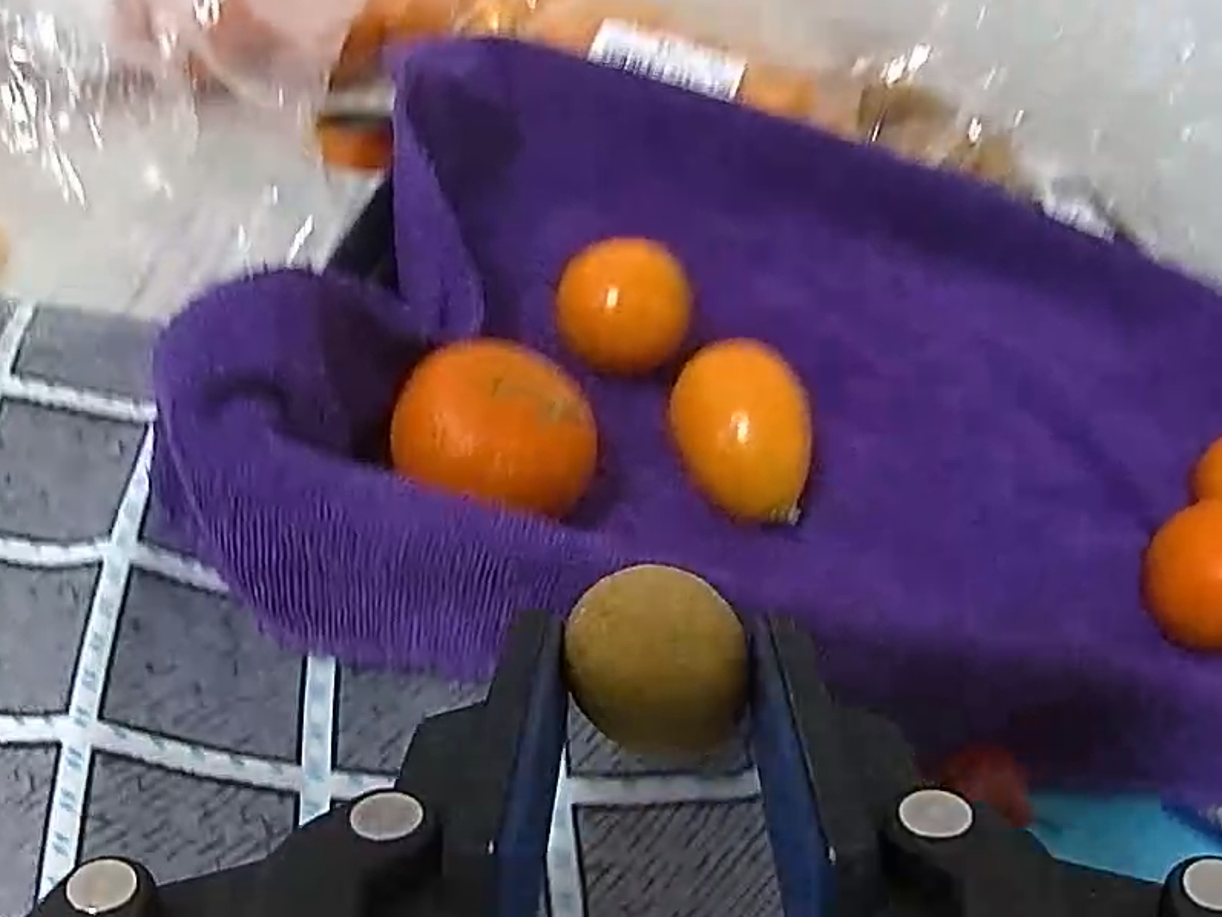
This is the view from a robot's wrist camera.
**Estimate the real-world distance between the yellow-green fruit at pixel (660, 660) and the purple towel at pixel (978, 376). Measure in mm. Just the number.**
212

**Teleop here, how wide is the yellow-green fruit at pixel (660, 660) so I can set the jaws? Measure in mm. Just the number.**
22

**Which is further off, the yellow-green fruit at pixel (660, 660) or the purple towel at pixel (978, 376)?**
purple towel

